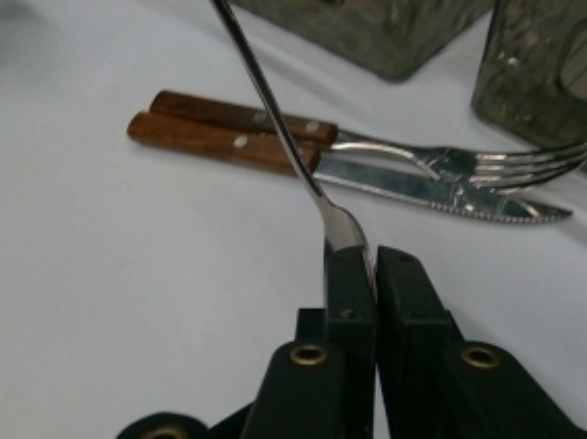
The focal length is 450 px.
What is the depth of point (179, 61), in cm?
26.2
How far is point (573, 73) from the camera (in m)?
0.163
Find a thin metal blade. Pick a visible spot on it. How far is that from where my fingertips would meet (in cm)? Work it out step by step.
Where the fingertips would meet: at (358, 274), depth ≈ 11.2 cm
Thin metal blade: at (465, 201), depth ≈ 18.4 cm
Ahead = object depth − fingertip depth = 18.4 − 11.2 = 7.2 cm
Right of the fingertips ≈ 4.9 cm
Down from the fingertips ≈ -2.6 cm
Distance = √(ahead² + right² + down²) = √(7.2² + 4.9² + (-2.6)²) = 9.1 cm
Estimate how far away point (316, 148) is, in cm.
20.5
